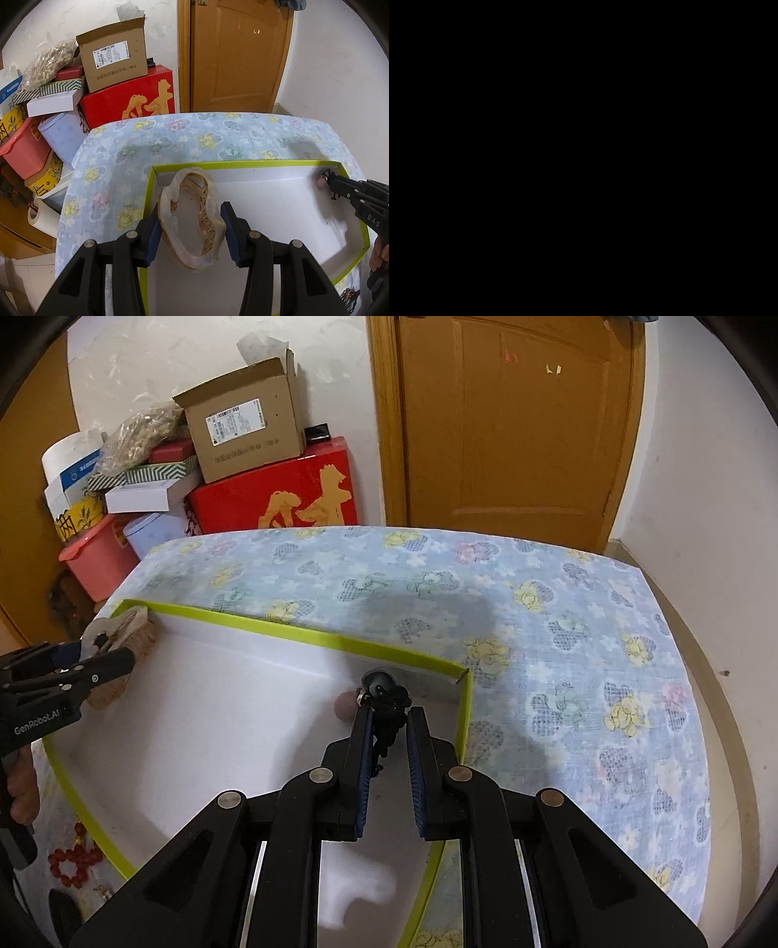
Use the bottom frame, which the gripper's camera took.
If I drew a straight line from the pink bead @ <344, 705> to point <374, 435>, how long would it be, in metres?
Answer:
Looks like 0.78 metres.
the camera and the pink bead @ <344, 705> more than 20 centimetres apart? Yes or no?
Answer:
No.
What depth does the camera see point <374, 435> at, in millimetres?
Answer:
663 millimetres.
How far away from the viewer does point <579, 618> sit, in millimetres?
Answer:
The camera is 176 millimetres from point <579, 618>.
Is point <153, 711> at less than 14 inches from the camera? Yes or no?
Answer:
Yes.
